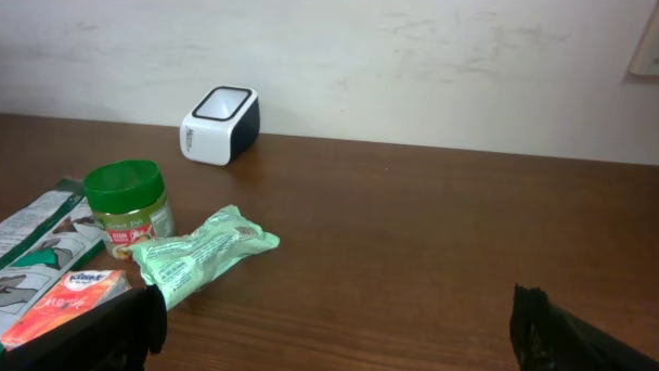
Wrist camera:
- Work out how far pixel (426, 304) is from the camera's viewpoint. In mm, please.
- 312 millimetres
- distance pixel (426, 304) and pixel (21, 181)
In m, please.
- 0.554 metres
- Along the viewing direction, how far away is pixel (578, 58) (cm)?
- 51.7 centimetres
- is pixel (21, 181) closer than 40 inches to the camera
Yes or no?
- yes
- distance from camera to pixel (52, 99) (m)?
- 0.691 metres
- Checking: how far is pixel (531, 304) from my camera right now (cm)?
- 8.6 centimetres
